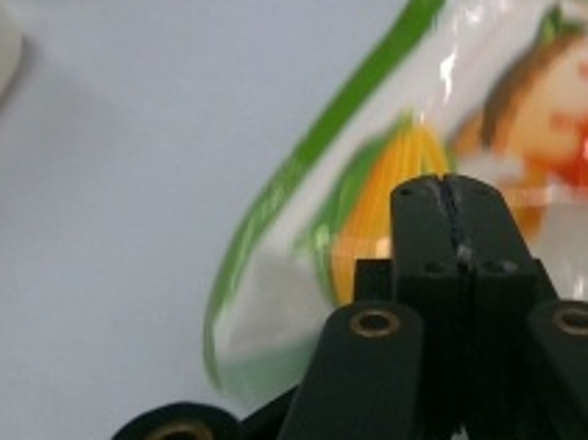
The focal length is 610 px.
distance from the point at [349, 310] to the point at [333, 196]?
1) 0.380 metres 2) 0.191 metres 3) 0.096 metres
3
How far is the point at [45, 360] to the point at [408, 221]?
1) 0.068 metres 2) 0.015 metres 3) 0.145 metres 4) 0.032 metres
3
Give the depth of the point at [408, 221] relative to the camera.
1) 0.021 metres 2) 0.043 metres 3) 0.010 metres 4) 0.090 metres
4
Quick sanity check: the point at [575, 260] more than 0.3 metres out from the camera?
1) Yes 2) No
2
